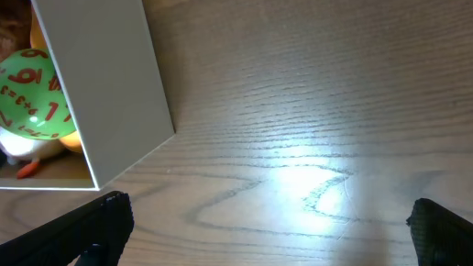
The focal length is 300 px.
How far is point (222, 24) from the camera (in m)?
0.258
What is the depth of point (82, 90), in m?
0.208
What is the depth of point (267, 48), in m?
0.255
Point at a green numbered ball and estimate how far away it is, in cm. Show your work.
Location: (26, 103)
Endpoints: (9, 57), (38, 138)
Size in pixels = √((38 - 9)² + (138 - 57)²) = 86 px
Real size ≈ 5.7 cm
Distance = focal length · real size / size in pixels = 300 · 5.7 / 86 = 19.9 cm
